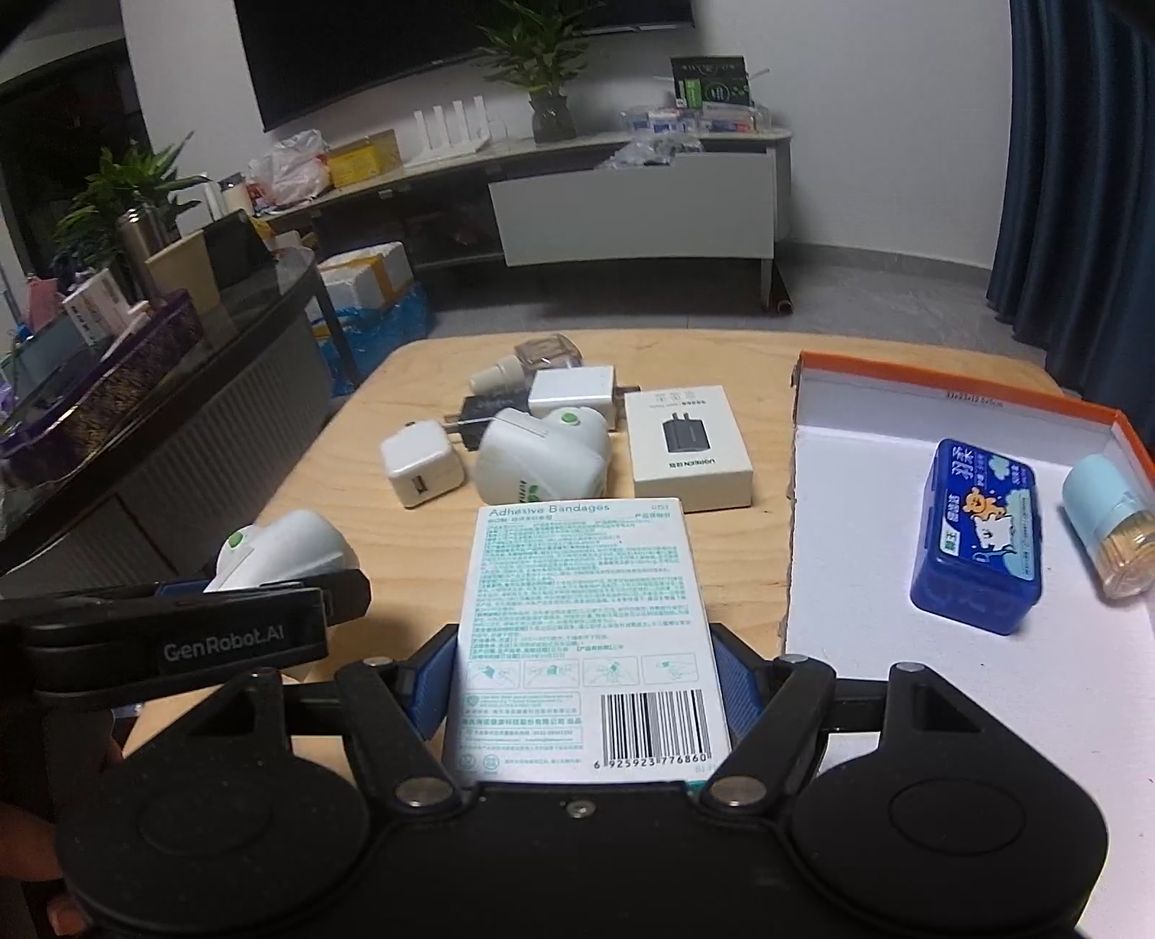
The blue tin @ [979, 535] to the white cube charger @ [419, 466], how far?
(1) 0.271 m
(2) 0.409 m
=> (1)
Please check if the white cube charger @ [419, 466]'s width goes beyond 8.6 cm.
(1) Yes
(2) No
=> (2)
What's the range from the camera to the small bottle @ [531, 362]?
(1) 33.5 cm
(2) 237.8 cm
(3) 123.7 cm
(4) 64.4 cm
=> (1)
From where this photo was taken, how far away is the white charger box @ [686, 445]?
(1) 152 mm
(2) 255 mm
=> (2)
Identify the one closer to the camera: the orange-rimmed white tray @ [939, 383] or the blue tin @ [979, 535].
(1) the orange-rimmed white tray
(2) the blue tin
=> (2)
